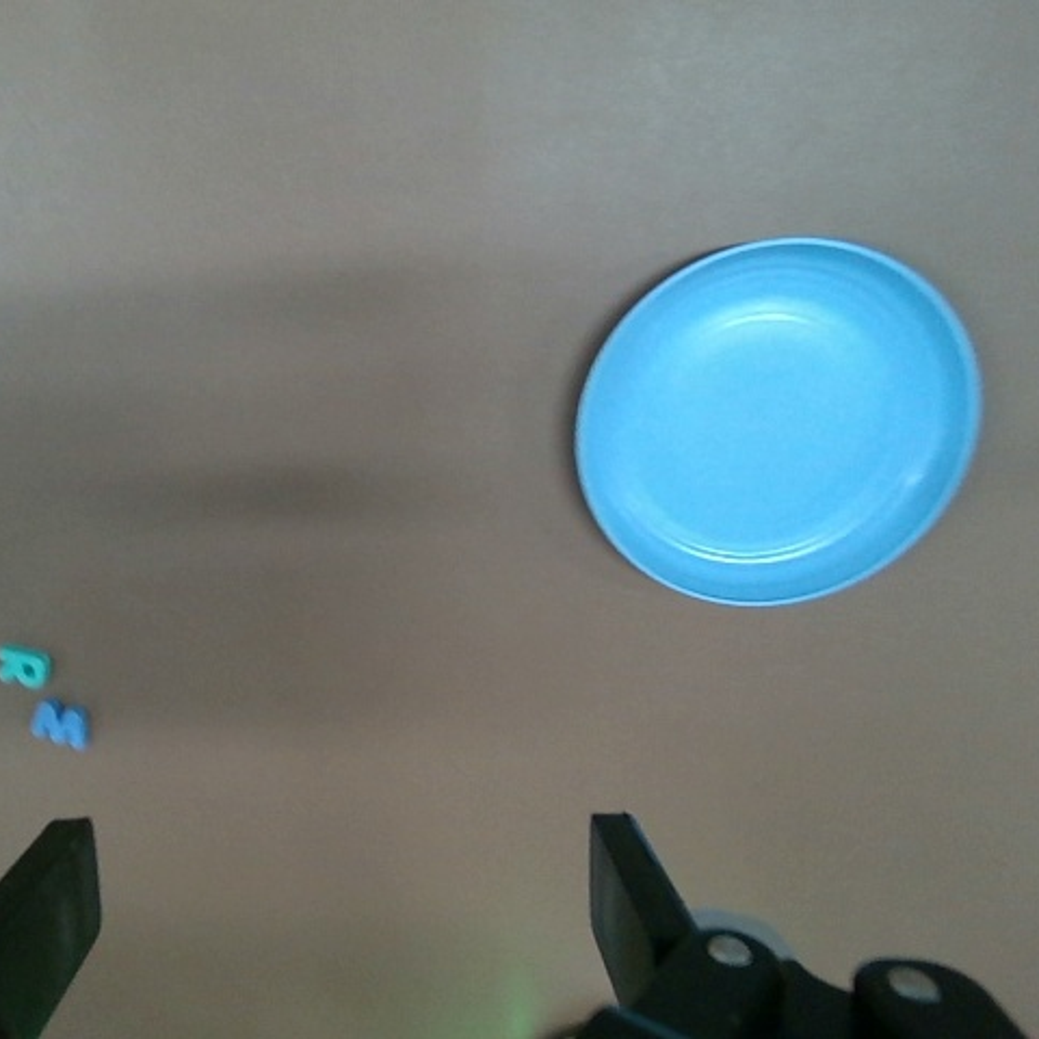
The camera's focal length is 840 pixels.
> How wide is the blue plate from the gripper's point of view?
About 20cm
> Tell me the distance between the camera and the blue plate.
About 45cm
